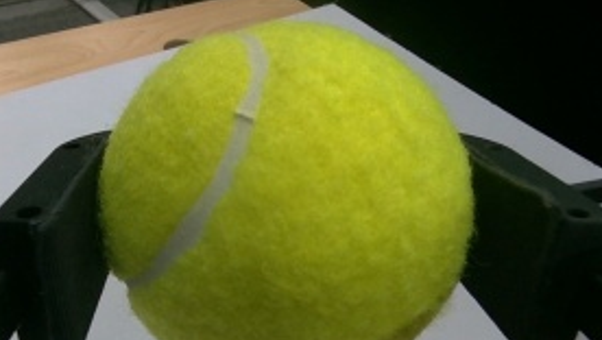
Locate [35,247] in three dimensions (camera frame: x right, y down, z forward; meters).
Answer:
(-0.039, 0.011, 0.066)

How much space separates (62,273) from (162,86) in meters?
0.034

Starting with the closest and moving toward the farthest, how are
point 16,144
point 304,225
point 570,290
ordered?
1. point 304,225
2. point 570,290
3. point 16,144

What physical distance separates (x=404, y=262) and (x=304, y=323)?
0.015 m

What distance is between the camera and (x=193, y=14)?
58.9 centimetres

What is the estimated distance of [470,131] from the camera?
1.745ft

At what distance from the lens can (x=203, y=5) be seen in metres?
0.614

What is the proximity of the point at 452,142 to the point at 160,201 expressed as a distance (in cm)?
4.2

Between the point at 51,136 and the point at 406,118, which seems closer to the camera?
the point at 406,118

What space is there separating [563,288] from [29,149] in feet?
1.122

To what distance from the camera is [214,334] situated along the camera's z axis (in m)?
0.062

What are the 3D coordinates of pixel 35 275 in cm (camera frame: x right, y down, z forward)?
(-4.1, 1.6, 6.7)

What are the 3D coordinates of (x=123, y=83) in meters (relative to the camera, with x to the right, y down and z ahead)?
(-0.159, -0.077, 0.413)

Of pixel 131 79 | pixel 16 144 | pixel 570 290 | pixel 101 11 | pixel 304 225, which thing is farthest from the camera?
pixel 101 11

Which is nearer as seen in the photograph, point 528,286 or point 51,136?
point 528,286

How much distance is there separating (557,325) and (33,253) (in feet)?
0.282

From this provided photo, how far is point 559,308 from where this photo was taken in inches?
3.23

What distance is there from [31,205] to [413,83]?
0.198 ft

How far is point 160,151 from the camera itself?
0.061m

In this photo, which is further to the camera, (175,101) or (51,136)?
(51,136)

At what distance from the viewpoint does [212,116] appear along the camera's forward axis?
5.9 centimetres

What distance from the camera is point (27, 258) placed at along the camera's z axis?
6.7 cm

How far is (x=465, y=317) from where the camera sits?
0.340 meters
